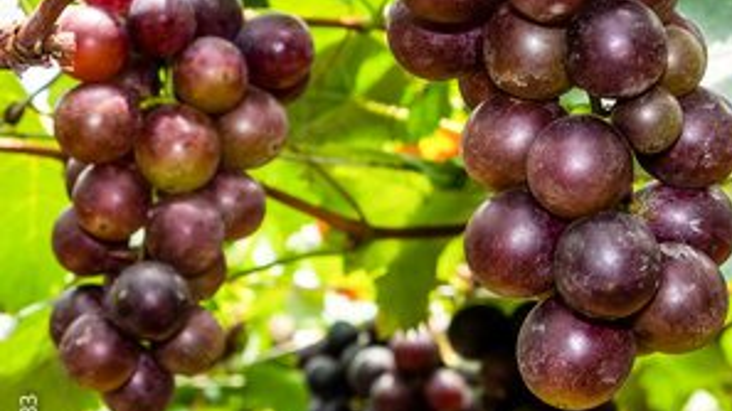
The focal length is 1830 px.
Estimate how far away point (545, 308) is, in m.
0.407
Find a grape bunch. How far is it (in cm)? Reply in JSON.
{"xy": [558, 25], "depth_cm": 41.5}
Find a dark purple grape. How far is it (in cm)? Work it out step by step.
Location: (573, 355)
Edges: (518, 338), (627, 375)
Span in pixels = sqrt((627 - 518)^2 + (375 - 338)^2) = 115 px
True span: about 2.5 cm
Depth = focal length * true span / span in pixels = 1830 * 2.5 / 115 = 39.8 cm
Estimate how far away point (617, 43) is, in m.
0.399
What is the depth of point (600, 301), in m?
0.386
